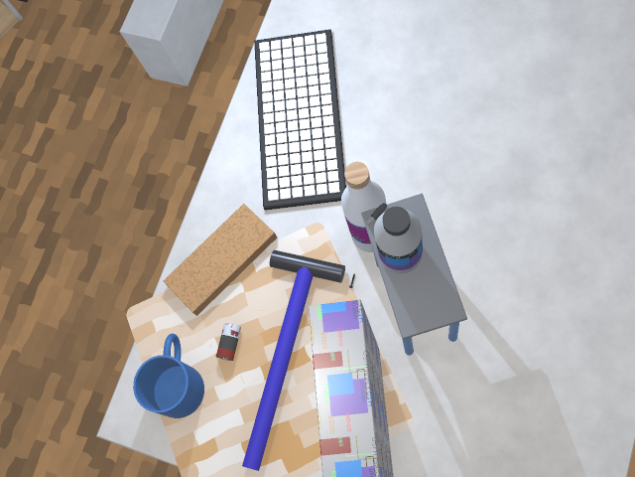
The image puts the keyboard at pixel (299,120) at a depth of 48 inches.
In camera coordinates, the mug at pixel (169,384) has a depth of 45 inches.
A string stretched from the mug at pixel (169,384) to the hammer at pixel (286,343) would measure 7 inches.
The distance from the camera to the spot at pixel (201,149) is 88 inches.
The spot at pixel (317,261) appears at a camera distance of 45 inches.
